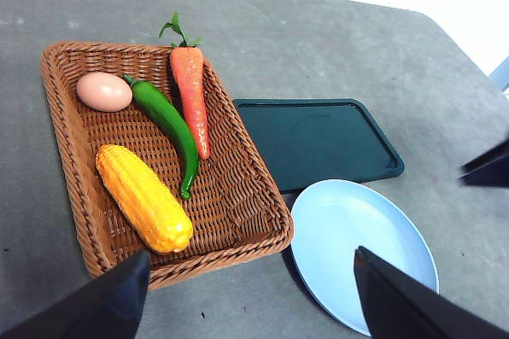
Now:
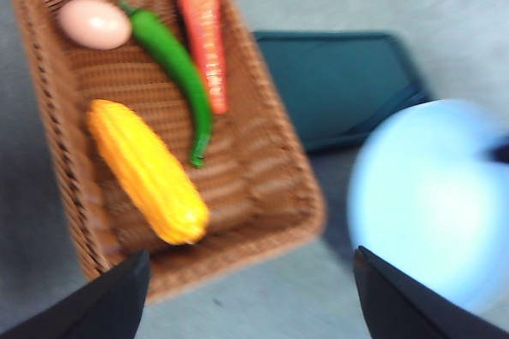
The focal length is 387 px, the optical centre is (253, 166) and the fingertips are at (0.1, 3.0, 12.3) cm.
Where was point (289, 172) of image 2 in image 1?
[263, 198]
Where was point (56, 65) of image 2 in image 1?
[73, 119]
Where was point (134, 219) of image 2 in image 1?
[130, 239]
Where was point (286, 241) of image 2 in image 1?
[261, 247]
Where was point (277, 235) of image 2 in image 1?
[254, 245]
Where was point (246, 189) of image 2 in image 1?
[227, 217]
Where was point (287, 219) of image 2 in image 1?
[262, 236]
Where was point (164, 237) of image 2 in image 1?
[156, 247]
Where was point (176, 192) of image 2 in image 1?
[167, 209]
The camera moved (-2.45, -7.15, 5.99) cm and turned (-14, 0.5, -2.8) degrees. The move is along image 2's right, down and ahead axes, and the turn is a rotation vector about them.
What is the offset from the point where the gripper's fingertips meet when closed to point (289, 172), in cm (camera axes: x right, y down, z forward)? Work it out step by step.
Match in image 1: (263, 198)
Lens distortion: small
With the camera's turn undone = (263, 198) rotated by (14, -0.5, 2.8) degrees = (260, 103)
Disparity in y = 103 − 172 = -69 px
Pixels from centre = 103 − 166 = -63 px
Depth = (focal length × move down − pixels from centre × move ahead) ÷ disparity = (387 × (-7.15) − (-63) × 5.99) ÷ (-69) = (-2767.05 − (-377.37)) ÷ (-69) = -2389.68 ÷ (-69) = 34.6 cm
Right of the camera = (x − centre x) × depth ÷ focal length = (289 − 253) × 34.6 ÷ 387 = 3.2 cm
Down from the camera = (y − centre y) × depth ÷ focal length = (172 − 166) × 34.6 ÷ 387 = 0.5 cm
From the fingertips = (right, down, depth) − fingertips = (3.2, 0.5, 34.6) − (0.1, 3.0, 12.3) = (3.1, -2.5, 22.3) cm
If I closed now, would that point be between the fingertips? no
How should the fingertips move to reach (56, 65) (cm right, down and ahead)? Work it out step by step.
Match in image 1: (73, 119)
Lens distortion: small
With the camera's turn undone = (73, 119) rotated by (14, -0.5, 2.8) degrees = (62, 8)
Disparity in y = 8 − 65 = -57 px
Pixels from centre = 8 − 166 = -158 px
Depth = (focal length × move down − pixels from centre × move ahead) ÷ disparity = (387 × (-7.15) − (-158) × 5.99) ÷ (-57) = (-2767.05 − (-946.42)) ÷ (-57) = -1820.63 ÷ (-57) = 31.9 cm
Right of the camera = (x − centre x) × depth ÷ focal length = (56 − 253) × 31.9 ÷ 387 = -16.2 cm
Down from the camera = (y − centre y) × depth ÷ focal length = (65 − 166) × 31.9 ÷ 387 = -8.3 cm
From the fingertips = (right, down, depth) − fingertips = (-16.2, -8.3, 31.9) − (0.1, 3.0, 12.3) = (-16.3, -11.3, 19.6) cm
If I closed now, would that point be between the fingertips? no
